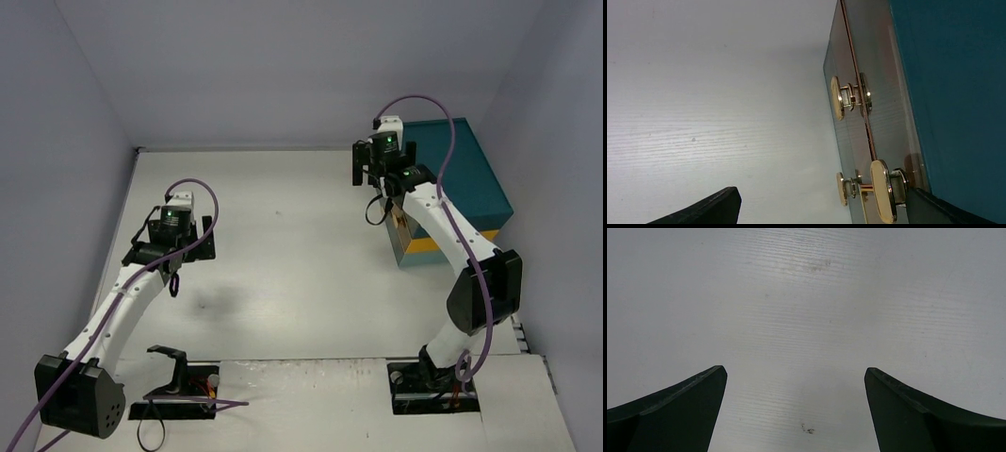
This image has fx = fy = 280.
the teal chest at (x=973, y=91) L/R of the gripper ... right
the oval gold knob at (x=883, y=191) ahead of fingertips along the tool axis ... 1.0 cm
TCP to the teal chest at (x=973, y=91) along tool axis ... 3.4 cm
end effector lateral offset to the oval gold knob at (x=883, y=191) ... 3.6 cm to the right
